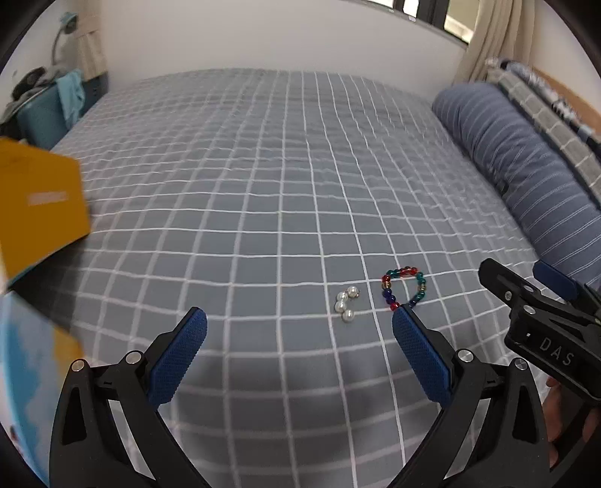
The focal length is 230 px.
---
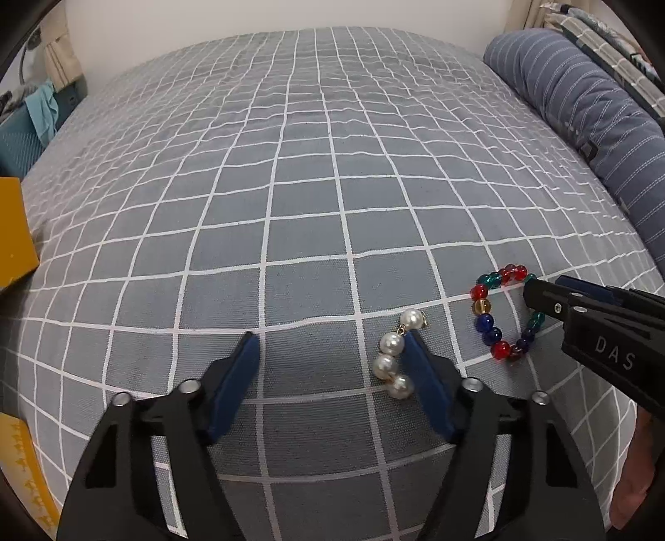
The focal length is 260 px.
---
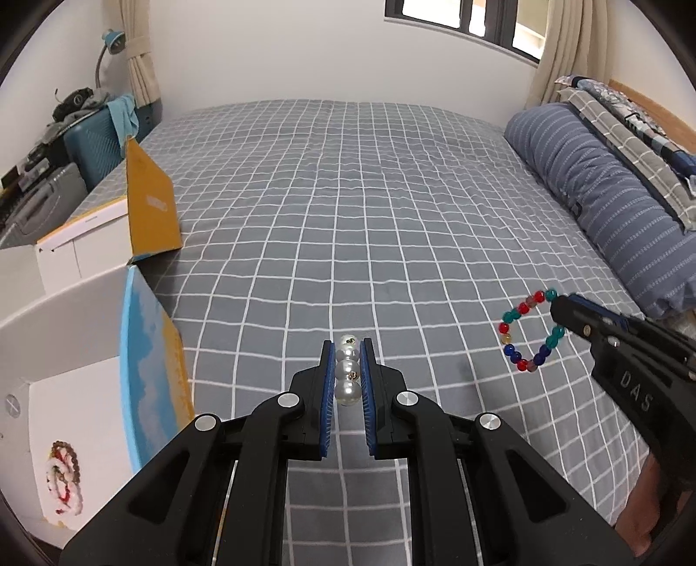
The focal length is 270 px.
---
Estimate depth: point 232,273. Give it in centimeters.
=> 33.4
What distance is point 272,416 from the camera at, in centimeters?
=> 6.6
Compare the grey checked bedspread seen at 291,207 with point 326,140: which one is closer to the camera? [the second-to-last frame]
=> grey checked bedspread seen at 291,207
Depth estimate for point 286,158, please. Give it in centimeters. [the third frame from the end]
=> 40.5
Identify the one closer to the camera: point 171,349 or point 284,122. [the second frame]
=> point 171,349
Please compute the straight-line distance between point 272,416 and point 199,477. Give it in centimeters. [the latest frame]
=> 2.9
